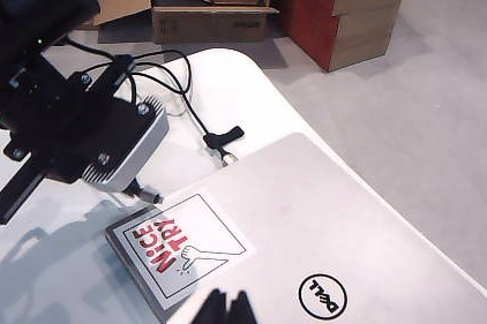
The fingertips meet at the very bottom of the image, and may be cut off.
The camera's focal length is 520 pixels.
Q: Compared with the jaws, is the white sticker near (185, 242) on the left or the right?
(A) right
(B) left
A: (B) left
Q: Could you estimate how far the laptop near (359, 303) is from the camera?
(A) 0.430 m
(B) 0.292 m
A: (A) 0.430 m
Q: What advance is still needed to bring the fingertips level with the white sticker near (185, 242)?
(A) 0.263 m
(B) 0.371 m
A: (A) 0.263 m
Q: How far laterally do the gripper fingers have to travel to be aligned with the laptop near (359, 303)?
(A) left by 0.069 m
(B) right by 0.069 m
A: (B) right by 0.069 m
